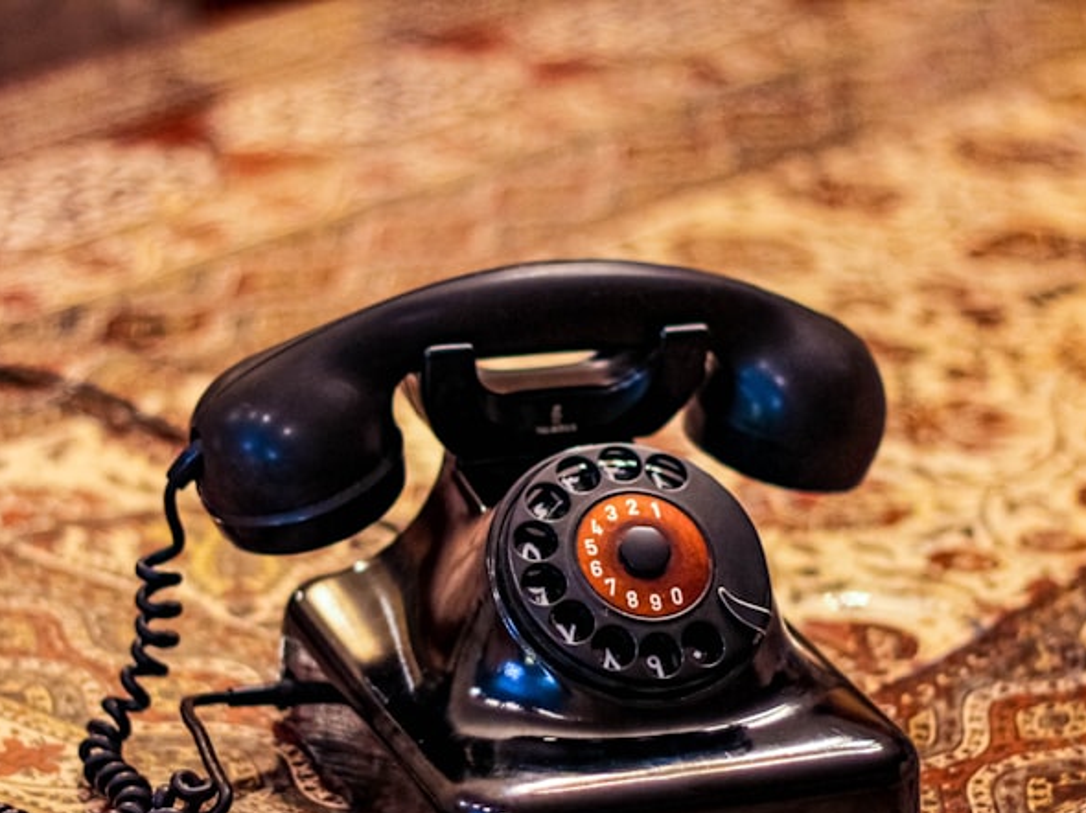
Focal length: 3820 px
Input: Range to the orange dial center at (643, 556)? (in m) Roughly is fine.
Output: Roughly 1.28 m.
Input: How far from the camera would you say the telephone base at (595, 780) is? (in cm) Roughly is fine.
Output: Roughly 124 cm.
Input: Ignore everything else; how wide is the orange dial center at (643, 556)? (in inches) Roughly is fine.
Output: Roughly 2 in.
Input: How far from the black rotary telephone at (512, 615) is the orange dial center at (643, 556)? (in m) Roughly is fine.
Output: Roughly 0.05 m.
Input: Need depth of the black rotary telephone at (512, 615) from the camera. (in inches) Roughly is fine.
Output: Roughly 50 in.
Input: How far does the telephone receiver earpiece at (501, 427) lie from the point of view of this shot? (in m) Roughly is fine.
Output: Roughly 1.35 m.
